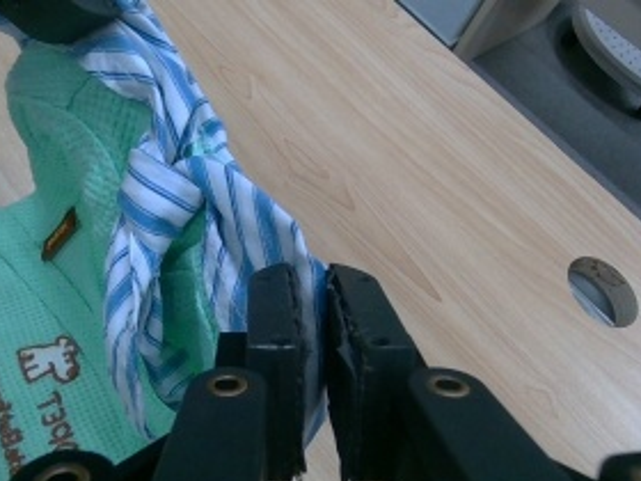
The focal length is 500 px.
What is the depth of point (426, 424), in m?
0.061
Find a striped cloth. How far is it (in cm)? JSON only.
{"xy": [184, 182], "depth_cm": 10.1}
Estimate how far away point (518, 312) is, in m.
0.284
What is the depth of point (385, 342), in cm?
7.2
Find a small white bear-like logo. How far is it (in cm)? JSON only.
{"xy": [44, 360], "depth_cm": 21.0}
